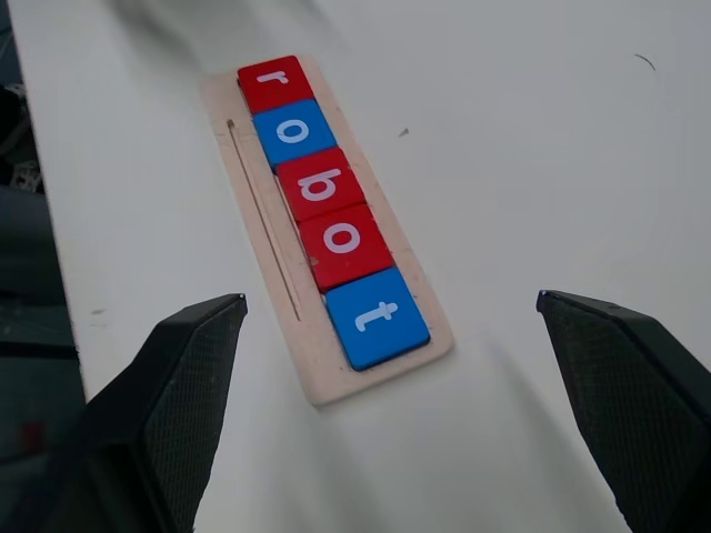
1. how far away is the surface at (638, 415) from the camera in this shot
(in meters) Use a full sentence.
The photo places the surface at (638, 415) at a depth of 0.069 m.
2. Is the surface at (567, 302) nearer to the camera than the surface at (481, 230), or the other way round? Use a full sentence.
Comparing how far the surface at (481, 230) and the surface at (567, 302) are from the camera, the nearer is the surface at (567, 302).
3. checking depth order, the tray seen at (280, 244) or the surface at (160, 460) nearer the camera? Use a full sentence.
In this photo, of the tray seen at (280, 244) and the surface at (160, 460), the one closer to the camera is the surface at (160, 460).
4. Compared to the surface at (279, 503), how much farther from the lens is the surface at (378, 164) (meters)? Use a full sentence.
Along the depth axis, the surface at (378, 164) lies beyond the surface at (279, 503) by 0.056 m.
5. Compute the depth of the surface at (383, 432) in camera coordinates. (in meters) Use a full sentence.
The distance between the camera and the surface at (383, 432) comes out to 0.158 m.
